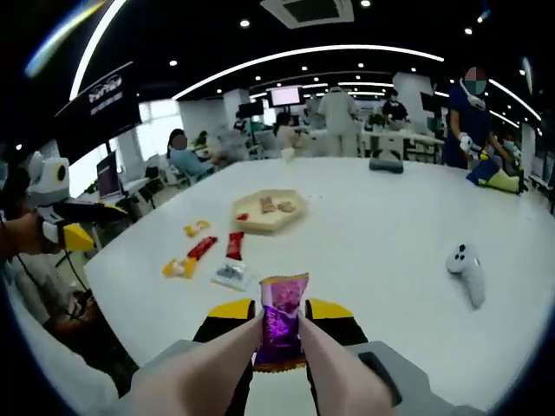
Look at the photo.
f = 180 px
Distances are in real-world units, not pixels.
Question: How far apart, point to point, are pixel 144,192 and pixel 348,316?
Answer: 266.4 centimetres

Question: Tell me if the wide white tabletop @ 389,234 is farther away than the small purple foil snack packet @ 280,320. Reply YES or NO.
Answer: YES

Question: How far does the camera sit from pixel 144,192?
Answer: 195.6 centimetres

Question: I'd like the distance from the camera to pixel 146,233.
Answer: 51.6 centimetres

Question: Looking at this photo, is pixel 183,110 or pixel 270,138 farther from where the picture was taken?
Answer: pixel 183,110

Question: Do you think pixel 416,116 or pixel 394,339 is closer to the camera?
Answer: pixel 394,339

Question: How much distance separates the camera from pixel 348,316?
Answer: 7.8 centimetres

